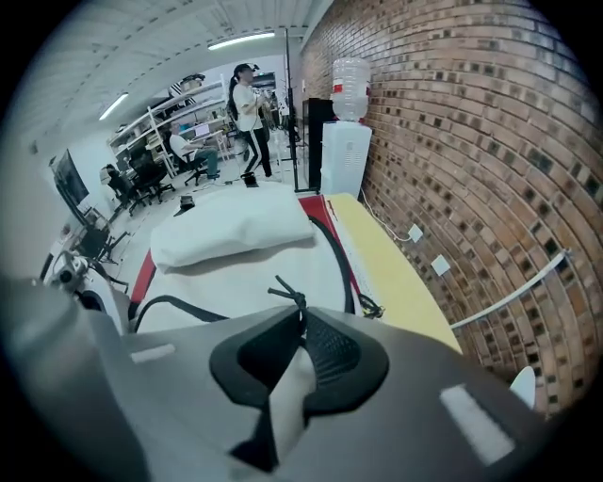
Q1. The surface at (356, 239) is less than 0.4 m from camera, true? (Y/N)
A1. Y

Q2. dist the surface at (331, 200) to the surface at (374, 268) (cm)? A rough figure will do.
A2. 20 cm

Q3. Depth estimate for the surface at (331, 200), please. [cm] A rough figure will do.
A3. 35 cm

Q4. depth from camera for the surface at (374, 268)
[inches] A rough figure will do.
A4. 9 in

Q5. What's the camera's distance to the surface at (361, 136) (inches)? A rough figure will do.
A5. 32 in

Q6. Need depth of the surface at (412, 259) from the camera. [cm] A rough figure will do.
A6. 80 cm

